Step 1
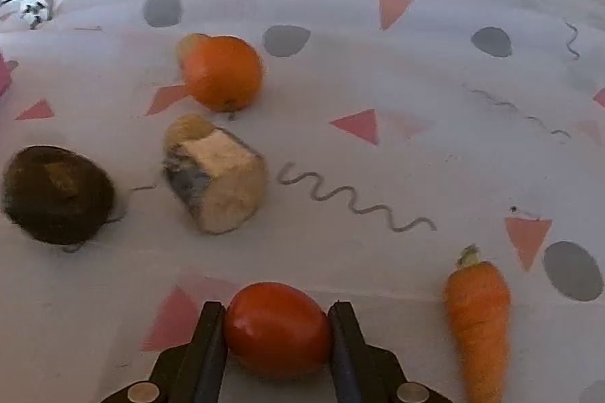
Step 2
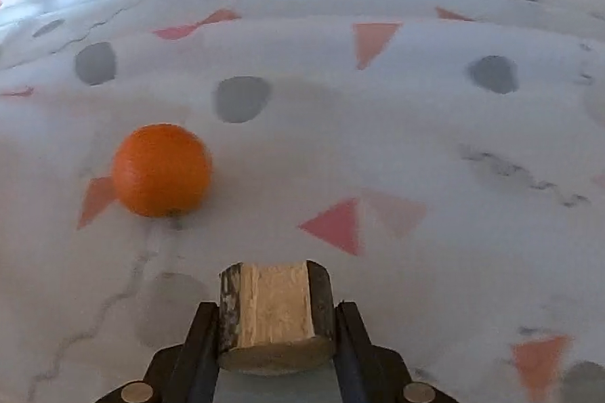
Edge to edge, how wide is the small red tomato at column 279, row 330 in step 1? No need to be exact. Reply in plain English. Around 28 millimetres, I'd say.
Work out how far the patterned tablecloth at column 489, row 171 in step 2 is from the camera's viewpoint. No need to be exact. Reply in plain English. Its depth is about 169 millimetres.
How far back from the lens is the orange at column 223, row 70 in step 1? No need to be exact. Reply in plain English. Its depth is about 188 millimetres.
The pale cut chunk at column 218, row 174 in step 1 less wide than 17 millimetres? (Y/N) N
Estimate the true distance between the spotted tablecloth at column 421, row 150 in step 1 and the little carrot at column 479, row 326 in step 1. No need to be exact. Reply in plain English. ~94 millimetres
